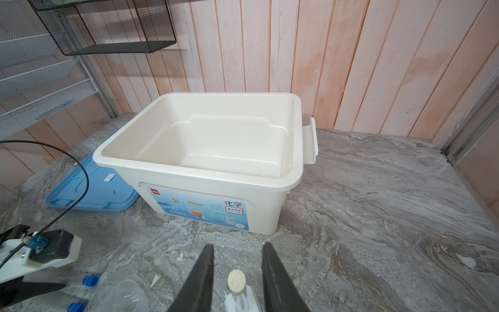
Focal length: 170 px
- Copying the photo's arrangement of the white cap seen at (x=236, y=280) and the blue cap seen at (x=91, y=280) onto a shelf, which side would the blue cap seen at (x=91, y=280) occupy, right or left?
= left
- Drawing a vertical line through the white cap seen at (x=236, y=280), how many of the blue cap seen at (x=91, y=280) and the white cap seen at (x=236, y=280) lie strictly to its right in the picture: none or one?
= none
